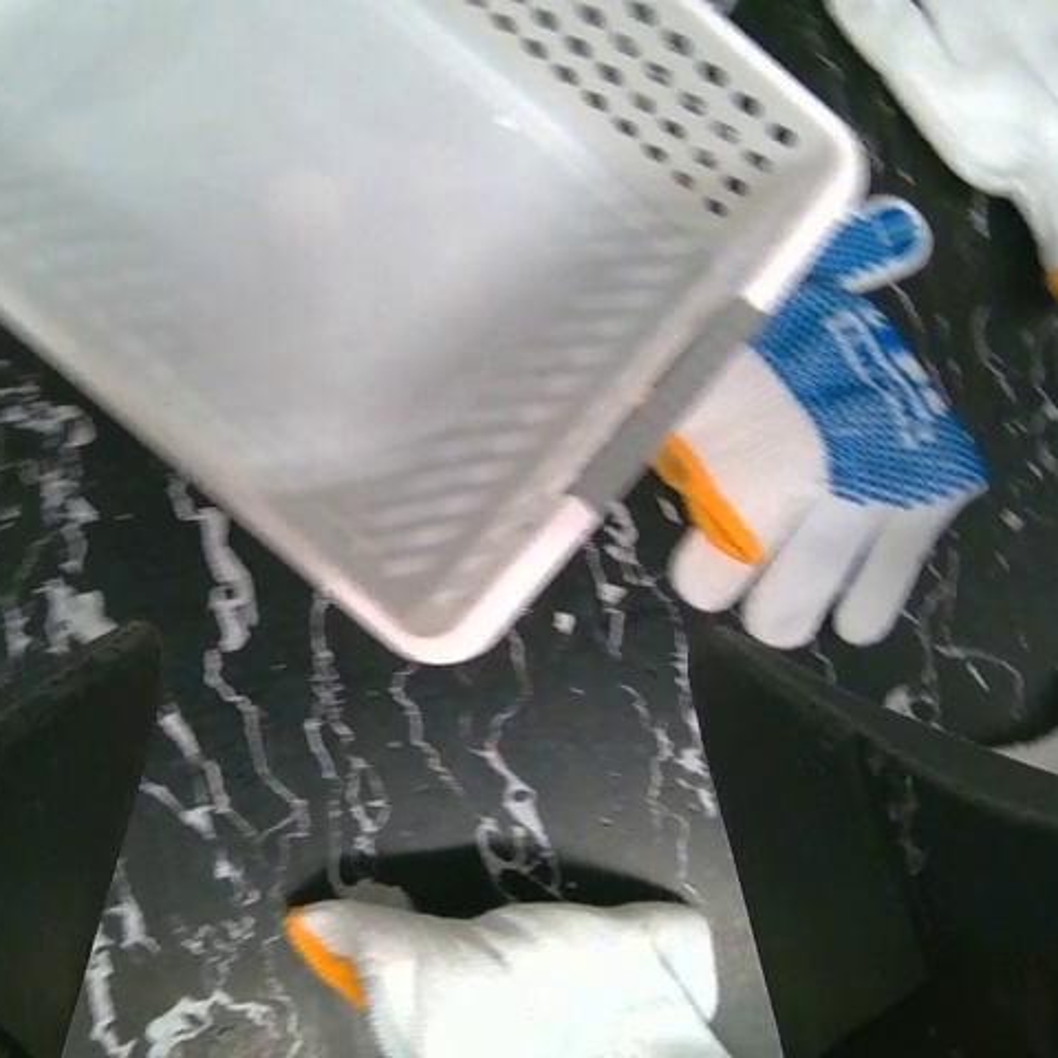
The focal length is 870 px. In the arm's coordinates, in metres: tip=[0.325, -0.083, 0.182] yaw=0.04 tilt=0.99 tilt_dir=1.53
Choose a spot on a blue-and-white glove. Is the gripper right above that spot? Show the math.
Blue-and-white glove: at (825, 463)
Spot straight below the gripper: (388, 643)
Gap right in the image: about 0.163 m
Gap up in the image: about 0.066 m
Image right, in the arm's axes = (cos(yaw), sin(yaw)) = (cos(0.04), sin(0.04)) = (0.999, 0.040)
Image up, in the arm's axes = (-sin(yaw), cos(yaw)) = (-0.040, 0.999)
Move = gap right * image right + gap up * image up = 0.163 * (0.999, 0.040) + 0.066 * (-0.040, 0.999) = (0.160, 0.072) m
Target = tip + move = (0.325, -0.083) + (0.160, 0.072) = (0.485, -0.011) m
Distance to move = sqrt(0.160^2 + 0.072^2) = 0.175 m
Lined up (within 0.02 m)? 0.175 >= 0.02, so no
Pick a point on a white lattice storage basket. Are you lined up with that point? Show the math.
White lattice storage basket: at (404, 265)
Spot straight below the gripper: (388, 643)
Gap right in the image: about 0.010 m
Gap up in the image: about 0.142 m
Image right, in the arm's axes = (cos(yaw), sin(yaw)) = (cos(0.04), sin(0.04)) = (0.999, 0.040)
Image up, in the arm's axes = (-sin(yaw), cos(yaw)) = (-0.040, 0.999)
Move = gap right * image right + gap up * image up = 0.010 * (0.999, 0.040) + 0.142 * (-0.040, 0.999) = (0.004, 0.142) m
Target = tip + move = (0.325, -0.083) + (0.004, 0.142) = (0.329, 0.059) m
Distance to move = sqrt(0.004^2 + 0.142^2) = 0.142 m
Lined up (within 0.02 m)? 0.142 >= 0.02, so no
